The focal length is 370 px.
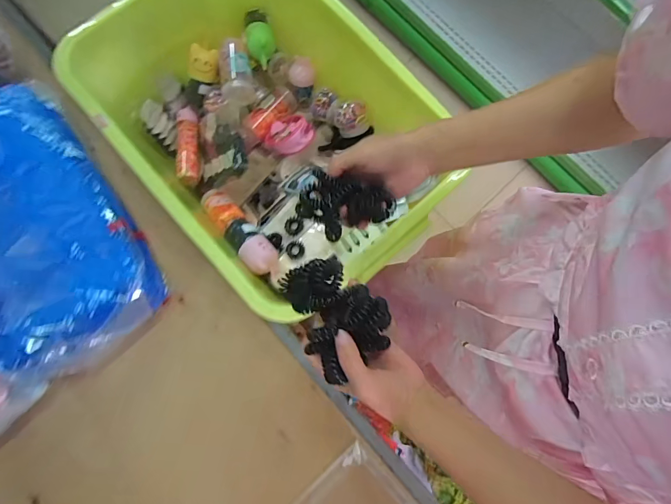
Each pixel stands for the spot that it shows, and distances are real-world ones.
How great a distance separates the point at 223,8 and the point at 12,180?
0.461m

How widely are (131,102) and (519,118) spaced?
0.636 meters

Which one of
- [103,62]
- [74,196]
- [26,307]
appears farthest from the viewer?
[103,62]

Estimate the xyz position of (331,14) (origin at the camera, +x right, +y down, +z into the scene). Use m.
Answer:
(-0.007, -0.373, 0.579)

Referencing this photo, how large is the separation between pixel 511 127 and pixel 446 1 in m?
1.257

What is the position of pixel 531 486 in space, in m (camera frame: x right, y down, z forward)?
(0.155, 0.185, 0.291)

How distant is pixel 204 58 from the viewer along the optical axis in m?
0.681

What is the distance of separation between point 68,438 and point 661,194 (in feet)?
2.092

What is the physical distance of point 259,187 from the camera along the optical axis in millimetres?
754

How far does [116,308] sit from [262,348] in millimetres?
180

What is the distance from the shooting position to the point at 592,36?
1.199 metres

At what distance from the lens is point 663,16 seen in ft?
0.713

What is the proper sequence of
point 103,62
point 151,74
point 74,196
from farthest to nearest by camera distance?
point 151,74, point 103,62, point 74,196

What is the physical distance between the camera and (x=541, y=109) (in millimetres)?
342

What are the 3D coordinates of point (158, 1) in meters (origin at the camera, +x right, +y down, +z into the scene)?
(-0.283, -0.399, 0.588)

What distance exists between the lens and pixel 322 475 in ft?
1.548

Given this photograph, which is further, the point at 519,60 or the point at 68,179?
the point at 519,60

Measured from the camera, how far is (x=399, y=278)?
0.746 m

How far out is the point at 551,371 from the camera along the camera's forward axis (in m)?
0.314

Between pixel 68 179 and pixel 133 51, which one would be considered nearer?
pixel 68 179

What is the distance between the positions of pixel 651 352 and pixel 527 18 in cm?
148.1

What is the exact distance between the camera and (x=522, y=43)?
1.257 m

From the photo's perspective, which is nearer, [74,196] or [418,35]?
[74,196]
